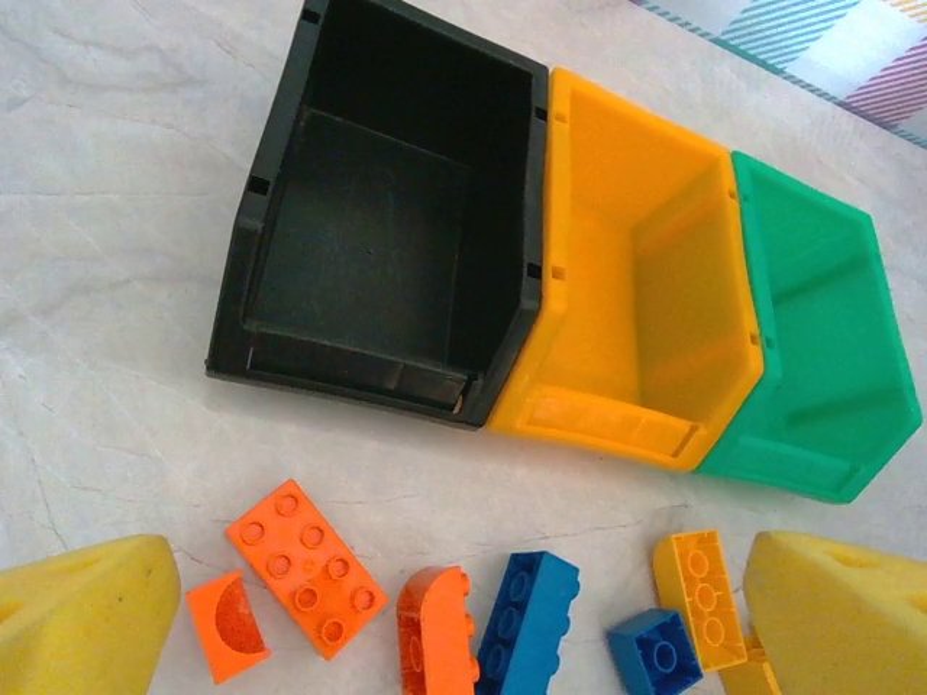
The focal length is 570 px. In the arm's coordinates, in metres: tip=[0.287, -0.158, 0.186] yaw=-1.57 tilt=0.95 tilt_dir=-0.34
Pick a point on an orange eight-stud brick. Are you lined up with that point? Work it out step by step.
Orange eight-stud brick: at (307, 568)
Going straight down, the gripper lands at: (293, 585)
Gap right in the image ~ 0.005 m
Gap up in the image ~ 0.006 m
Image right, in the arm's axes = (cos(yaw), sin(yaw)) = (cos(-1.57), sin(-1.57)) = (0.001, -1.000)
Image up, in the arm's axes = (-sin(yaw), cos(yaw)) = (1.000, 0.001)
Move = gap right * image right + gap up * image up = 0.005 * (0.001, -1.000) + 0.006 * (1.000, 0.001) = (0.006, -0.005) m
Goal = tip + move = (0.287, -0.158) + (0.006, -0.005) = (0.293, -0.163) m
Length of the move = sqrt(0.006**2 + (-0.005)**2) = 0.008 m
Lined up (within 0.02 m)? 0.008 < 0.02, so yes
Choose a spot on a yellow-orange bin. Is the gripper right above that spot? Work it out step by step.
Yellow-orange bin: at (609, 422)
Going straight down, the gripper lands at: (293, 585)
Gap right in the image ~ 0.134 m
Gap up in the image ~ 0.072 m
Image right, in the arm's axes = (cos(yaw), sin(yaw)) = (cos(-1.57), sin(-1.57)) = (0.001, -1.000)
Image up, in the arm's axes = (-sin(yaw), cos(yaw)) = (1.000, 0.001)
Move = gap right * image right + gap up * image up = 0.134 * (0.001, -1.000) + 0.072 * (1.000, 0.001) = (0.072, -0.134) m
Goal = tip + move = (0.287, -0.158) + (0.072, -0.134) = (0.359, -0.292) m
Length of the move = sqrt(0.072**2 + (-0.134)**2) = 0.152 m
Lined up (within 0.02 m)? 0.152 >= 0.02, so no
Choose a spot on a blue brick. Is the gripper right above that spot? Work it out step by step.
Blue brick: at (525, 623)
Going straight down, the gripper lands at: (293, 585)
Gap right in the image ~ 0.093 m
Gap up in the image ~ -0.015 m
Image right, in the arm's axes = (cos(yaw), sin(yaw)) = (cos(-1.57), sin(-1.57)) = (0.001, -1.000)
Image up, in the arm's axes = (-sin(yaw), cos(yaw)) = (1.000, 0.001)
Move = gap right * image right + gap up * image up = 0.093 * (0.001, -1.000) + (-0.015) * (1.000, 0.001) = (-0.015, -0.093) m
Goal = tip + move = (0.287, -0.158) + (-0.015, -0.093) = (0.272, -0.251) m
Length of the move = sqrt((-0.015)**2 + (-0.093)**2) = 0.094 m
Lined up (within 0.02 m)? 0.094 >= 0.02, so no
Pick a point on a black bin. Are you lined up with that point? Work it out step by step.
Black bin: at (239, 291)
Going straight down, the gripper lands at: (293, 585)
Gap right in the image ~ -0.037 m
Gap up in the image ~ 0.097 m
Image right, in the arm's axes = (cos(yaw), sin(yaw)) = (cos(-1.57), sin(-1.57)) = (0.001, -1.000)
Image up, in the arm's axes = (-sin(yaw), cos(yaw)) = (1.000, 0.001)
Move = gap right * image right + gap up * image up = -0.037 * (0.001, -1.000) + 0.097 * (1.000, 0.001) = (0.097, 0.037) m
Goal = tip + move = (0.287, -0.158) + (0.097, 0.037) = (0.384, -0.121) m
Length of the move = sqrt(0.097**2 + 0.037**2) = 0.104 m
Lined up (within 0.02 m)? 0.104 >= 0.02, so no
